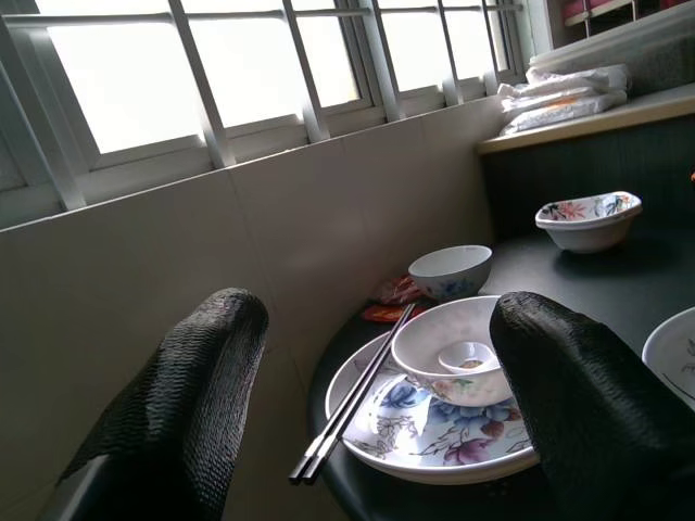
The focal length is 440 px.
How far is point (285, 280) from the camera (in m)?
0.59
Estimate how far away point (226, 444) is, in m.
0.07
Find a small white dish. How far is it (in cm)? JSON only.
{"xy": [588, 225], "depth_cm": 57.2}
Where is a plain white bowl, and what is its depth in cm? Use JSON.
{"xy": [440, 279], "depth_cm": 54.0}
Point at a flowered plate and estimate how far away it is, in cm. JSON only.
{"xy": [418, 439], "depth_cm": 34.6}
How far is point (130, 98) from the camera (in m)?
0.55
